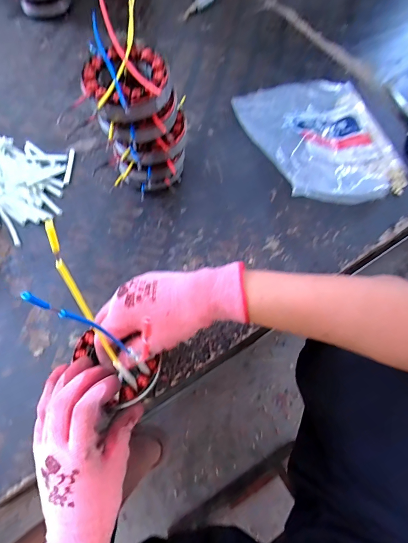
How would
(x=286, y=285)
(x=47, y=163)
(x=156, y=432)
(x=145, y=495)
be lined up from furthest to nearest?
(x=145, y=495)
(x=156, y=432)
(x=47, y=163)
(x=286, y=285)

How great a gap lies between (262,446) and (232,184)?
26.59 inches

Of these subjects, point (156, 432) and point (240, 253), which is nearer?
point (240, 253)

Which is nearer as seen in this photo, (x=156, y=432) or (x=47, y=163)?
(x=47, y=163)

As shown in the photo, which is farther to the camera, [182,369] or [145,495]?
[145,495]

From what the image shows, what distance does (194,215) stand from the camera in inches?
17.11

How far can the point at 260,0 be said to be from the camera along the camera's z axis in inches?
25.53

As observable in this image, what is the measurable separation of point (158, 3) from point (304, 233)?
0.574 meters

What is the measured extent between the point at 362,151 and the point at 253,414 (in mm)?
674

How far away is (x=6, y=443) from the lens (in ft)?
1.040

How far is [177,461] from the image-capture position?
80.3 cm

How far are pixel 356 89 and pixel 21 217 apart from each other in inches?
21.99

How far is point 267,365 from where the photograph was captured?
0.872m

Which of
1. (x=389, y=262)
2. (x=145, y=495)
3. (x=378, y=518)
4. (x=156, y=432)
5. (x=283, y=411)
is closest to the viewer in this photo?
(x=378, y=518)

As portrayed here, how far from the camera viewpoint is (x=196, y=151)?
48.3 centimetres

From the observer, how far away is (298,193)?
15.00 inches

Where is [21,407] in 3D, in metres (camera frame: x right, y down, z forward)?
(-0.183, 0.136, 0.331)

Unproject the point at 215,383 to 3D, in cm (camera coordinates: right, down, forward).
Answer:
(3.1, 29.6, 87.2)

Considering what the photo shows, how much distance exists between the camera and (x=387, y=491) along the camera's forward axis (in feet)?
1.125

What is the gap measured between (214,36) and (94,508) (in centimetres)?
72.0

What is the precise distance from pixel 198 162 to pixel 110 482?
39.7cm

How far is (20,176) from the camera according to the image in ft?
1.400

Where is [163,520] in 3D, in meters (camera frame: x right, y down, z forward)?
(-0.093, 0.568, 0.761)
